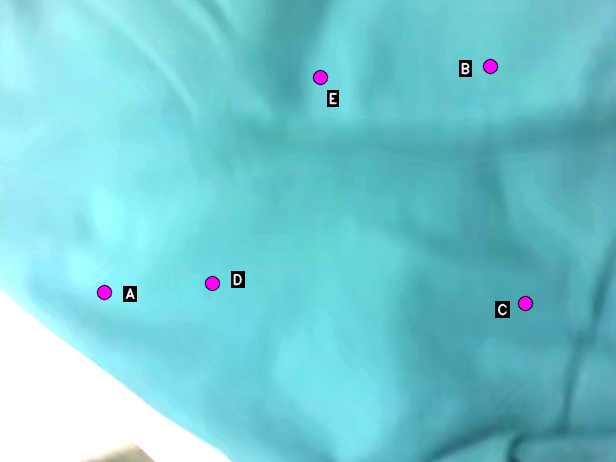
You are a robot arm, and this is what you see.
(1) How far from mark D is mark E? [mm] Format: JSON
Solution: {"estimate_mm": 88}
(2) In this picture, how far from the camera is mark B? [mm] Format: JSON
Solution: {"estimate_mm": 213}
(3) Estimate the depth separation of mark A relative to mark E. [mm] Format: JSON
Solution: {"estimate_mm": 53}
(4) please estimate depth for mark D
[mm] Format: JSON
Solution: {"estimate_mm": 270}
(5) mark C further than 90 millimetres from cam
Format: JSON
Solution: {"estimate": true}
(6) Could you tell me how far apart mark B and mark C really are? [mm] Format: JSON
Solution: {"estimate_mm": 72}
